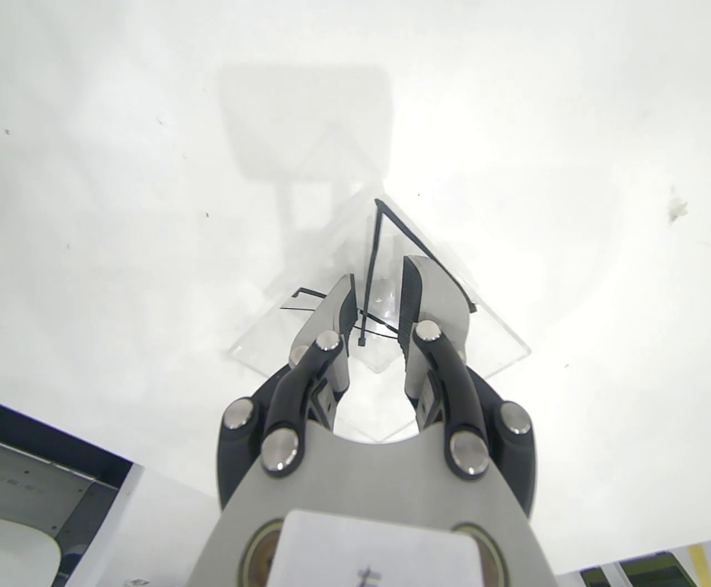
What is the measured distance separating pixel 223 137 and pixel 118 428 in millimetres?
232

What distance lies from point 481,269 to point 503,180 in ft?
0.15

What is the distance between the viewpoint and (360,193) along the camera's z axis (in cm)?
11.6

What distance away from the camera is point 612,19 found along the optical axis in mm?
92

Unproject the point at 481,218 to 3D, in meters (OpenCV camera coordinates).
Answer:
(0.052, -0.028, 0.123)

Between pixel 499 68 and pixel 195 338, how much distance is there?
0.679 feet

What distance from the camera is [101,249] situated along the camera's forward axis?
12.5 centimetres

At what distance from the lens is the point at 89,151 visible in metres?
0.10

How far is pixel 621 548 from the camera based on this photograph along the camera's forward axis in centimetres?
31.9

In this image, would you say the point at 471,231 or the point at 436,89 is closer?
the point at 436,89

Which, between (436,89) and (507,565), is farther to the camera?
(436,89)

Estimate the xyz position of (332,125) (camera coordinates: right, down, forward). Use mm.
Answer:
(-19, -63, 104)

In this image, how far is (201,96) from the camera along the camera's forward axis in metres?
0.10

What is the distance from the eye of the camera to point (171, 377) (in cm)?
16.5

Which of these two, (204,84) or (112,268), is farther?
(112,268)

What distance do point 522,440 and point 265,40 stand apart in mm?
153

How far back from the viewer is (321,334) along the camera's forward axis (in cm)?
8.8

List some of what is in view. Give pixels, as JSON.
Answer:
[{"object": "clear plate", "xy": [488, 345]}]
